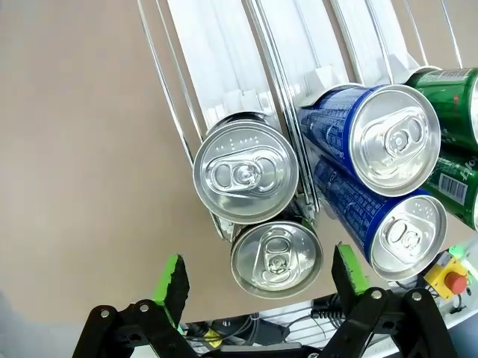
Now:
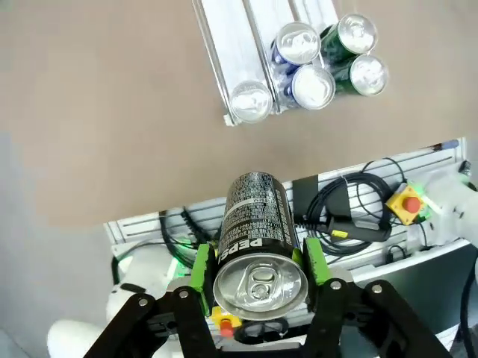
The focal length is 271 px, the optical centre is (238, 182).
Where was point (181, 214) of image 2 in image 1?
hidden
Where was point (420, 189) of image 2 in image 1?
[461, 250]
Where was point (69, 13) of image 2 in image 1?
out of view
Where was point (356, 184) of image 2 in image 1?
hidden
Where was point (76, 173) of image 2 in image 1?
[27, 272]
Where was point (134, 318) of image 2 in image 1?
on the gripper
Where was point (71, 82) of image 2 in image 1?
out of view
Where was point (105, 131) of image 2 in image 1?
[48, 229]
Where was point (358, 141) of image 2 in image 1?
hidden
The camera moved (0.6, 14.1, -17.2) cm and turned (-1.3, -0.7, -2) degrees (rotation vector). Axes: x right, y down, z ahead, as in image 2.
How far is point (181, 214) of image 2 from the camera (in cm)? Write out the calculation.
In image 1: hidden, so can't triangulate
Estimated depth: about 65.5 cm
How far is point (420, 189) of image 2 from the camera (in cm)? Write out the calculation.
In image 1: (461, 250)
Lens distortion: too large to triangulate
Estimated depth: about 59.8 cm
